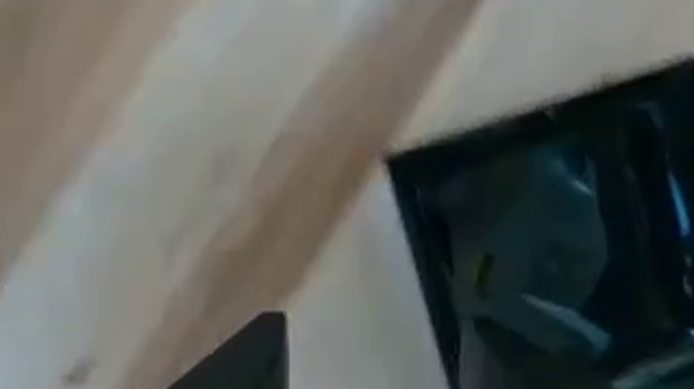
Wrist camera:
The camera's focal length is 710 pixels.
The camera depth at the small glossy black square plate @ (579, 246) is 127 millimeters.
The camera sees pixel (179, 96) at a depth of 113 millimeters.
Pixel (647, 166) is at a depth of 130 millimeters.
The photo places pixel (625, 44) at a depth of 133 millimeters.
Pixel (207, 194) and the small glossy black square plate @ (579, 246) are 66 millimeters apart.
The estimated depth of pixel (631, 220) from the camera is 129 millimeters.
